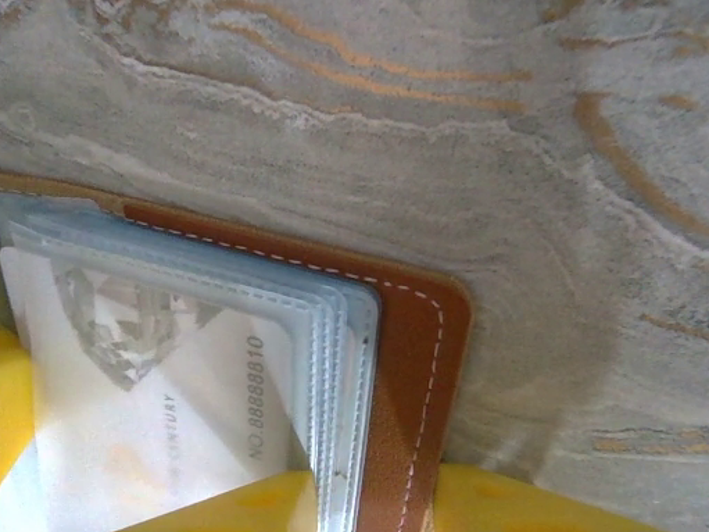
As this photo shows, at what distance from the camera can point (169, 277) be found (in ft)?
0.27

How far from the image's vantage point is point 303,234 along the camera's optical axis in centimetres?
8.3

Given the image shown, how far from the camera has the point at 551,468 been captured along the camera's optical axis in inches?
3.30

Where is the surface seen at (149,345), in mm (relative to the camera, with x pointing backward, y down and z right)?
(-87, 13, -33)

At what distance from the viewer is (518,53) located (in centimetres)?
6.4

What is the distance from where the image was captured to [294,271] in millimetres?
81

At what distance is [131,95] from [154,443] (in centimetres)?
5.8

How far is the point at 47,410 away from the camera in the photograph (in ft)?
0.33

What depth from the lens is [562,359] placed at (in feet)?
0.25

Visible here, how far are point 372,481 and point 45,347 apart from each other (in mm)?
61

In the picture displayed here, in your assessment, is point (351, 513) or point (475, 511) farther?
point (351, 513)

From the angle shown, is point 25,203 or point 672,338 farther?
point 25,203

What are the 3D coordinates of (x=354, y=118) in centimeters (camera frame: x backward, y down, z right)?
(-7.3, -2.0, 0.0)

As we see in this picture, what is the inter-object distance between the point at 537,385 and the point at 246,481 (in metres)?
0.05

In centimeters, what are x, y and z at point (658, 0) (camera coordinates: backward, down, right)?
(-5.7, -2.8, 3.2)

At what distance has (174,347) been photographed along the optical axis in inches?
3.36

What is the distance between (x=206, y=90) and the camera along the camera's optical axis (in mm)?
79

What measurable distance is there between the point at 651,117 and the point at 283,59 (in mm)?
46

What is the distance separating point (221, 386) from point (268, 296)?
0.063 feet
